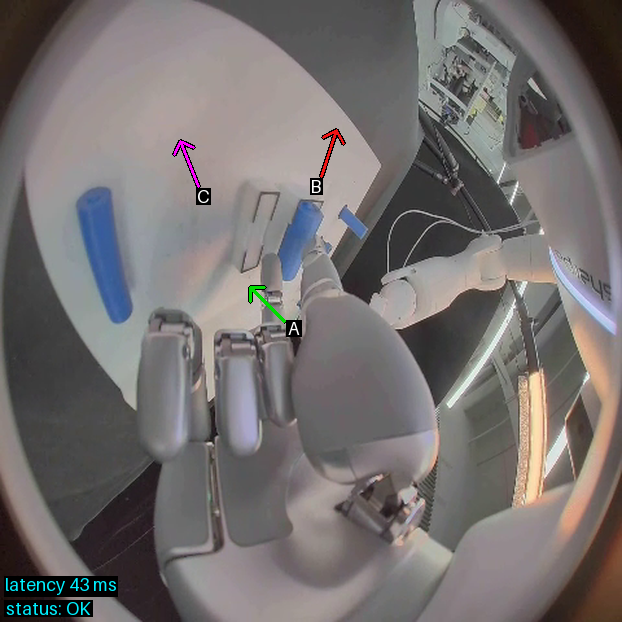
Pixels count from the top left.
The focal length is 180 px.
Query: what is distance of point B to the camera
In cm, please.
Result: 12.2
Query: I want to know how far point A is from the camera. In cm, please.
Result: 17.8
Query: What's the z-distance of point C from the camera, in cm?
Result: 5.0
